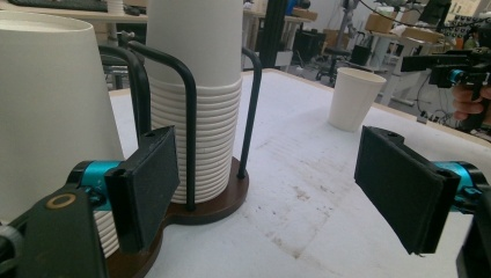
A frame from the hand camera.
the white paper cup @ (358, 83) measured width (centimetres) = 5.8
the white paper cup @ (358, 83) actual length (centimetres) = 10.1
